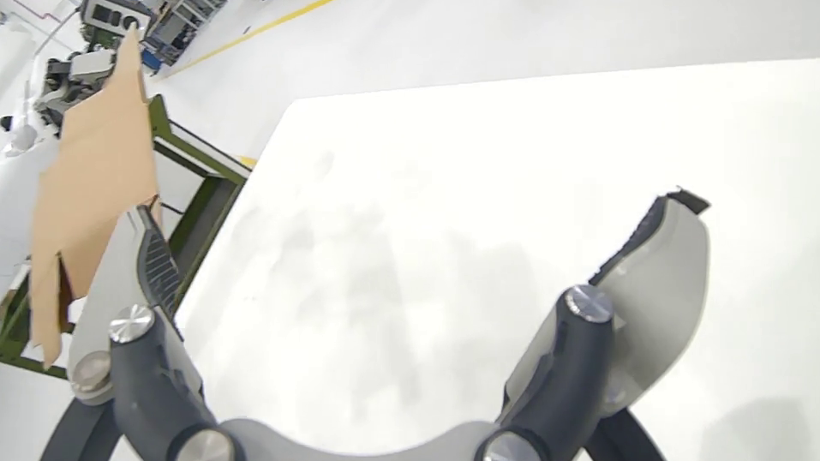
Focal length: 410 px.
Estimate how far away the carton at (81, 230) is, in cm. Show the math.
Real size ≈ 19.7 cm
Endpoints: (36, 346), (142, 74)
Size in the image = √((142 − 36)² + (346 − 74)²) = 292 px
Distance = focal length × real size / size in the image = 410 × 19.7 / 292 = 27.7 cm
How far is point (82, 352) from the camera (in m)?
0.07
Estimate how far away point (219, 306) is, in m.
0.60
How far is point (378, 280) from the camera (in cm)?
42.2
